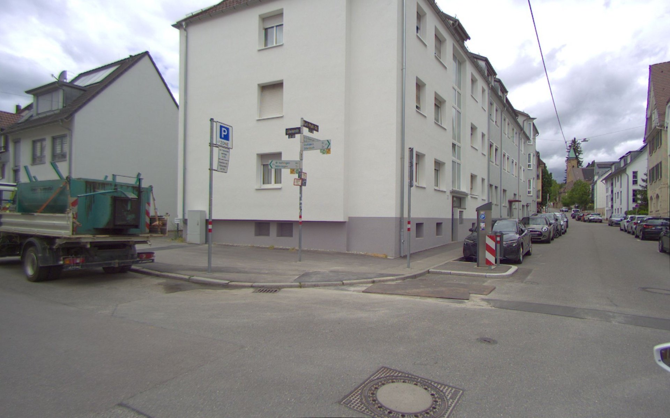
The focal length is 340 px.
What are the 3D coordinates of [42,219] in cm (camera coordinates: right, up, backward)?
(-607, -15, -708)

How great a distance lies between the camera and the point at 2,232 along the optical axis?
8.38 m

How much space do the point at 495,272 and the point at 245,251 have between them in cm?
787

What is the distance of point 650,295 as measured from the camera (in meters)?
6.49

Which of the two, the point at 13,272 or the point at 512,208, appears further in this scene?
the point at 512,208

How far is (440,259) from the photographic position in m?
10.7

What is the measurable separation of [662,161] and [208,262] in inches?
1747

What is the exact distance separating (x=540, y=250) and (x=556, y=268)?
15.2 feet

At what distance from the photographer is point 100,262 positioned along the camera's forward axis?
24.5 ft

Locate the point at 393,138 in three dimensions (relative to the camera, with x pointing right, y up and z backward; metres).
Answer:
(1.93, 2.42, -11.78)

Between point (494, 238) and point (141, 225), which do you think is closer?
point (141, 225)

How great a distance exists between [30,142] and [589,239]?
109ft

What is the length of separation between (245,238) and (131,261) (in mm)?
6507

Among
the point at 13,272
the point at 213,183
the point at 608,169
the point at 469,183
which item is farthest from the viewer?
the point at 608,169

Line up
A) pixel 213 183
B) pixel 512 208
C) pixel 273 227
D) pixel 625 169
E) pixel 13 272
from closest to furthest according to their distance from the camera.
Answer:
1. pixel 13 272
2. pixel 273 227
3. pixel 213 183
4. pixel 512 208
5. pixel 625 169

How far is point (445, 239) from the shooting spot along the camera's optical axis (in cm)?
1618

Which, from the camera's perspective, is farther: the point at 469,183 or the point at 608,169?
the point at 608,169

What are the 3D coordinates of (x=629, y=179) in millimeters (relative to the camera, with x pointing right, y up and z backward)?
(56711, 6070, -66753)

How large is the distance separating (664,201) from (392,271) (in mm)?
40590

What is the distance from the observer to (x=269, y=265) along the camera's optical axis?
9.37m

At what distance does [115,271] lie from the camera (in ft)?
29.1

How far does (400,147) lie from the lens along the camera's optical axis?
1194cm

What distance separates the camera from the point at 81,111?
19.3m
